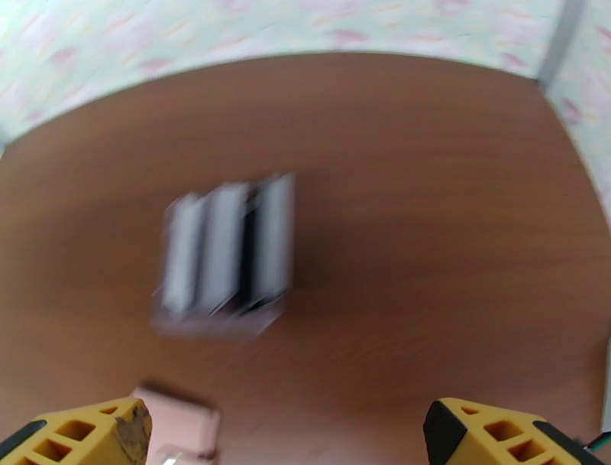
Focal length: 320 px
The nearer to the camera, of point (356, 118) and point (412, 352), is point (412, 352).
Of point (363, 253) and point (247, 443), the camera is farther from point (363, 253).
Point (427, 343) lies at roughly 9.8in from the camera.
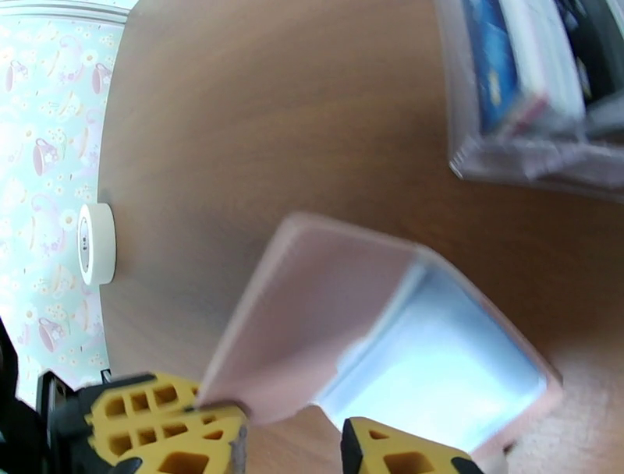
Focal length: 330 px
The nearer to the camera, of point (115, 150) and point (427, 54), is point (427, 54).
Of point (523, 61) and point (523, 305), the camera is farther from point (523, 305).
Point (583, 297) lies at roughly 3.6in from the camera.
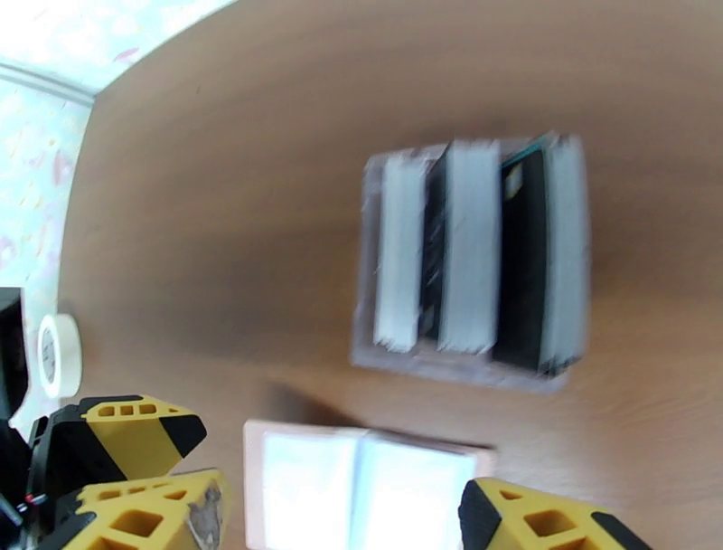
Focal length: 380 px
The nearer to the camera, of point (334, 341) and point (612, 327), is point (612, 327).
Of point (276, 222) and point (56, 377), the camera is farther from point (56, 377).
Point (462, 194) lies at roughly 6.0in from the camera.
